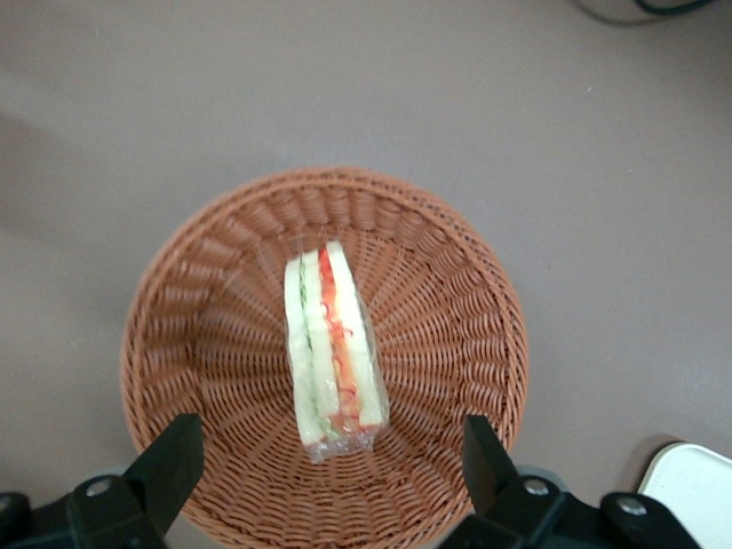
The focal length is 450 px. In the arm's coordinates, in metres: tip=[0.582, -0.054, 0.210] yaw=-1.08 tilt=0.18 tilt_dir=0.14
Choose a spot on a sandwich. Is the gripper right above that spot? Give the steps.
Sandwich: pixel (332, 343)
Going straight down, the gripper lands at: (337, 372)
Gap right in the image ≈ -0.003 m
Gap up in the image ≈ 0.015 m
Image right, in the arm's axes = (cos(yaw), sin(yaw)) = (cos(-1.08), sin(-1.08)) = (0.471, -0.882)
Image up, in the arm's axes = (-sin(yaw), cos(yaw)) = (0.882, 0.471)
Move = gap right × image right + gap up × image up = -0.003 × (0.471, -0.882) + 0.015 × (0.882, 0.471) = (0.012, 0.010) m
Target = tip + move = (0.582, -0.054) + (0.012, 0.010) = (0.594, -0.044) m
Length of the move = √(0.012² + 0.010²) = 0.016 m
Lined up (within 0.02 m)? 0.016 < 0.02, so yes
